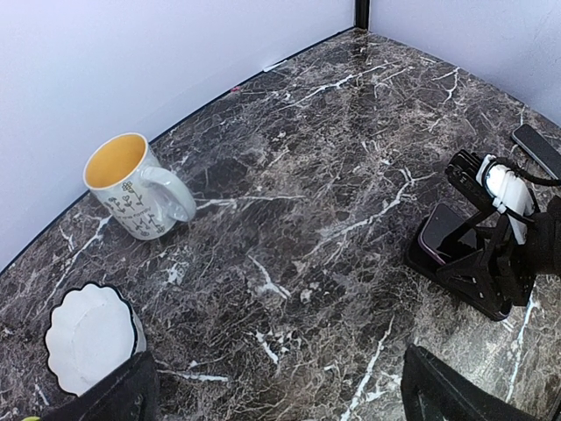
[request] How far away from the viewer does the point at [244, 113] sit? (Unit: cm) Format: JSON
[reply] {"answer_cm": 50.3}
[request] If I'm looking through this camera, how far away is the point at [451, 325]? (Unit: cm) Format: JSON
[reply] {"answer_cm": 27.1}
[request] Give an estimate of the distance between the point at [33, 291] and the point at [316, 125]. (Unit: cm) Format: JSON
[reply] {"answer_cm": 52.4}
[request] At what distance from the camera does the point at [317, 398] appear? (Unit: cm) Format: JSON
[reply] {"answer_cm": 25.4}
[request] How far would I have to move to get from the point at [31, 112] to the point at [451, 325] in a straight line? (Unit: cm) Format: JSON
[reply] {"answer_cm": 61.7}
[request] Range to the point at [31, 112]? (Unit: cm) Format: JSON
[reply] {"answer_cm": 32.9}
